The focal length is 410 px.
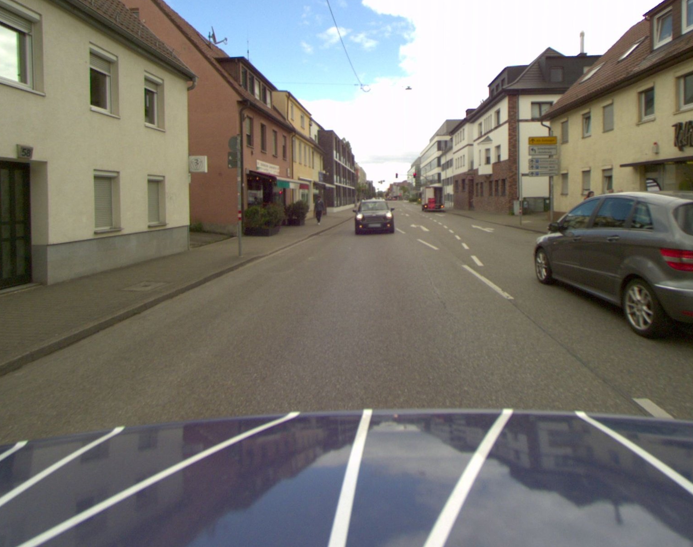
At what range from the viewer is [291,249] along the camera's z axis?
1481 cm

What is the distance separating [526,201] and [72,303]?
90.0ft

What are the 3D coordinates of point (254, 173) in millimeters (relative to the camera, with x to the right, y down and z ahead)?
(-3967, -4372, 17644)

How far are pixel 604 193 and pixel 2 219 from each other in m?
19.9

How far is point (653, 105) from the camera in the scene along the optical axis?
15070 mm

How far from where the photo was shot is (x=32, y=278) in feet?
25.0

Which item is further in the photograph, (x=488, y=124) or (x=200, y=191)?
(x=488, y=124)

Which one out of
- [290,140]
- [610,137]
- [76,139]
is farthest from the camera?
[290,140]

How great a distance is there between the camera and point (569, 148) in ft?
65.4

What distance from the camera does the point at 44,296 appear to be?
757 centimetres

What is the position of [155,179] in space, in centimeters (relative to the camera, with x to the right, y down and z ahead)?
(-488, -244, 1065)

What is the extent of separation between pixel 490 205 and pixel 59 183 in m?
33.2

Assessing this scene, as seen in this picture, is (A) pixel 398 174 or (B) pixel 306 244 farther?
(A) pixel 398 174

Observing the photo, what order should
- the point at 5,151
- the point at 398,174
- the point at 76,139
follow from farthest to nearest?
the point at 398,174 → the point at 76,139 → the point at 5,151

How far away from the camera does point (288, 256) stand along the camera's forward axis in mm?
12798

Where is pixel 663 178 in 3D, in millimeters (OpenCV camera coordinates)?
(10836, -3224, 13213)

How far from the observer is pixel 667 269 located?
3970 millimetres

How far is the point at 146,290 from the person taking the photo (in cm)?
807

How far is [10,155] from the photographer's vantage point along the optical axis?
6.67m

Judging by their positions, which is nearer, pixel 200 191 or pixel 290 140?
pixel 200 191

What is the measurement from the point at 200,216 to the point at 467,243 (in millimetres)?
10509

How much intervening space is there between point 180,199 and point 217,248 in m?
2.58

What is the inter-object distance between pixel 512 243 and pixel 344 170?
44885 millimetres
